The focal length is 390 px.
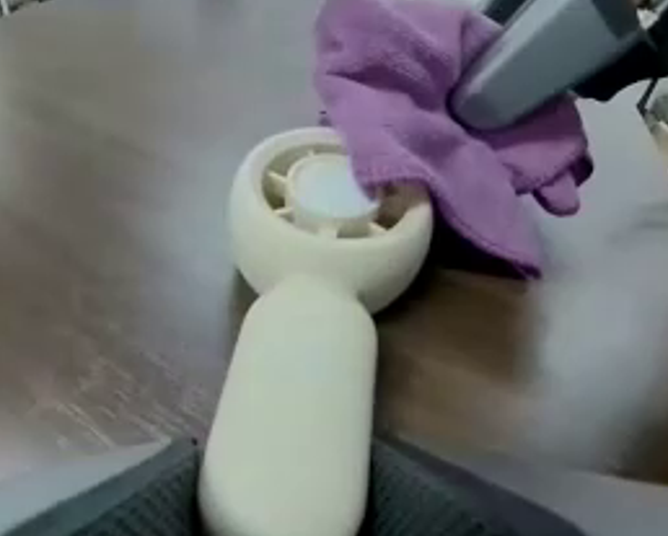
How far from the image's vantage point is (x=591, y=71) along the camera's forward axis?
0.403 ft

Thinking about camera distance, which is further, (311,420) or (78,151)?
(78,151)

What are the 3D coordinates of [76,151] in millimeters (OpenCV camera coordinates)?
(-146, -67, 189)

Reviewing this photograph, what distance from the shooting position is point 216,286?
14.7cm

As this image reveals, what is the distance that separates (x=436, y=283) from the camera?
166 mm

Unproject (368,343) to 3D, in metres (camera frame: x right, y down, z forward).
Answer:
(0.010, 0.021, 0.108)

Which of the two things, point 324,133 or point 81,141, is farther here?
point 81,141

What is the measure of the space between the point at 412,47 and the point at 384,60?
0.012 m

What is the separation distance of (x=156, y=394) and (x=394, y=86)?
14.0 cm

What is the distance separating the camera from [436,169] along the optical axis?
0.147 meters

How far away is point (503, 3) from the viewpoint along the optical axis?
0.157m

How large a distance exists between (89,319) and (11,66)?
12.40 inches

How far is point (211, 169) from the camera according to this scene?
0.194 m

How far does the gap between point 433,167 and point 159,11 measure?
1.425 ft

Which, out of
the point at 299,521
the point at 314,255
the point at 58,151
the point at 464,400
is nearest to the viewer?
the point at 299,521

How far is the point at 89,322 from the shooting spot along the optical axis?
126 mm

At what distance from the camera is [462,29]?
0.450ft

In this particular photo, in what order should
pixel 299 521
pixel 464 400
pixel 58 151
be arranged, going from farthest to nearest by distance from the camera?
pixel 58 151, pixel 464 400, pixel 299 521

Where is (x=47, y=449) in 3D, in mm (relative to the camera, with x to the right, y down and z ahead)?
(-86, 57, 95)

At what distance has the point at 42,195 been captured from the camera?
0.162m

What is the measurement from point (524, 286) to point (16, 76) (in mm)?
399

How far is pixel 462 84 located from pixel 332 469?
0.468 ft

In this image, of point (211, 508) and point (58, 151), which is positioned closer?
point (211, 508)
